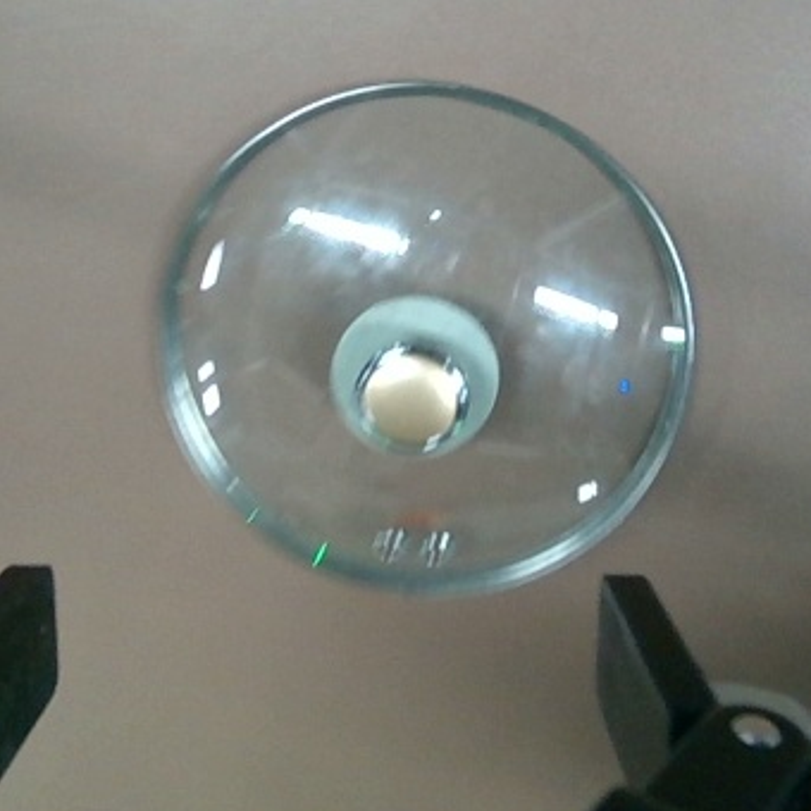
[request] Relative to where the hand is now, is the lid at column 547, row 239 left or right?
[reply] Right
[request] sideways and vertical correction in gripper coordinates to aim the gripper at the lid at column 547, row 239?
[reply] Right: 80 millimetres, up: 56 millimetres
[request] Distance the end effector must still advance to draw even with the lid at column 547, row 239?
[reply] 247 millimetres
